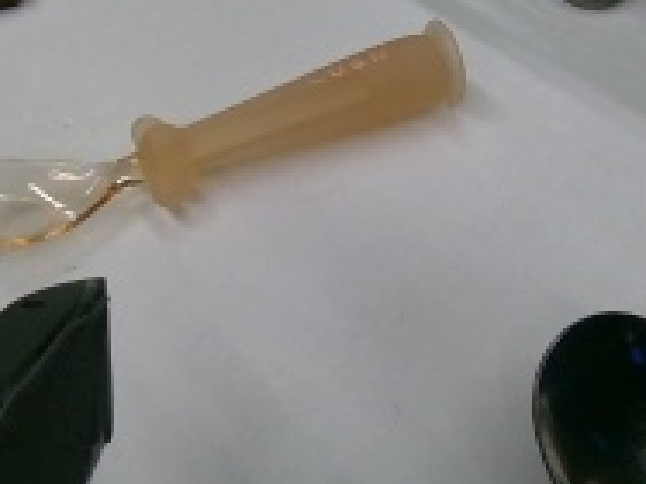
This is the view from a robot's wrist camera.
(1) closest to cam between the surface at column 46, row 191 and the surface at column 399, row 323?
Solution: surface at column 399, row 323
(2) Which is closest to the camera between the surface at column 475, row 174 and the surface at column 457, row 454?
Solution: surface at column 457, row 454
(3) how far the surface at column 595, row 67 from the surface at column 471, row 326
(Unit: cm) Leave out the unit.
Solution: 8.7
(4) Measure the surface at column 475, row 174 to the surface at column 22, row 181, straight line. (Unit: cm) Leave out the unit.
Solution: 10.9
(5) I need to know: is the surface at column 22, row 181 nearer the camera than the surface at column 471, row 326 is?
Solution: No.
